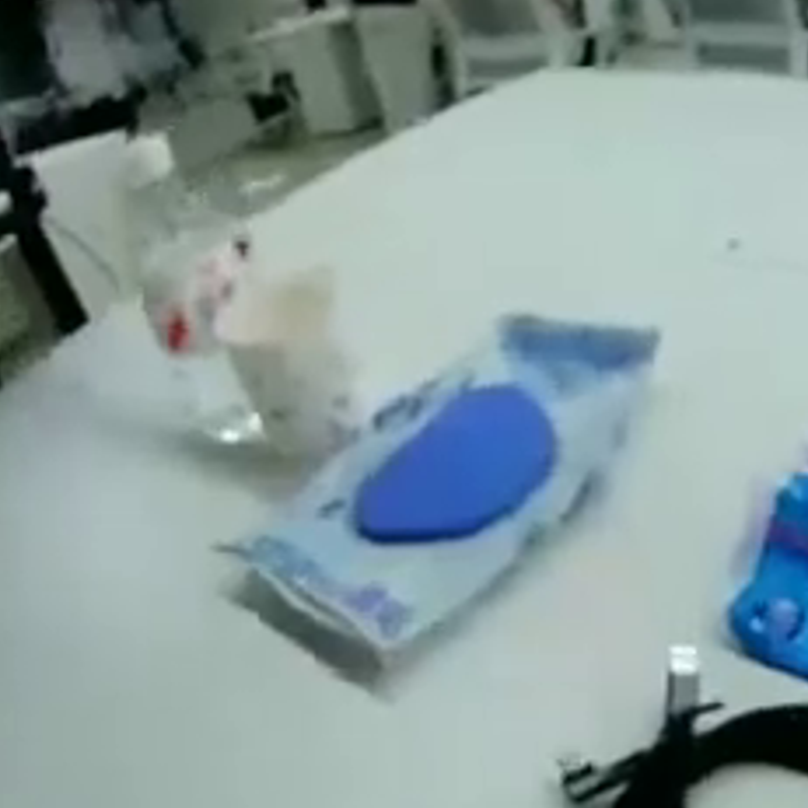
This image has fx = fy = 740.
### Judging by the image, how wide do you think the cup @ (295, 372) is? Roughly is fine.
About 0.05 m.

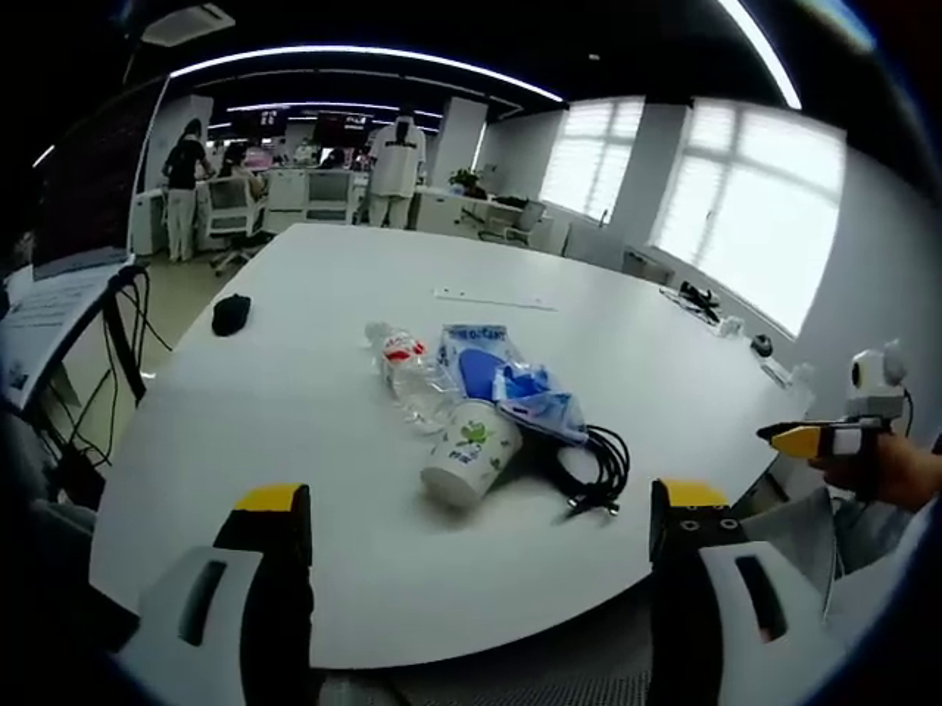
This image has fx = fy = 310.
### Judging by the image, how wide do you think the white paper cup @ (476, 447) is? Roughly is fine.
About 0.06 m.

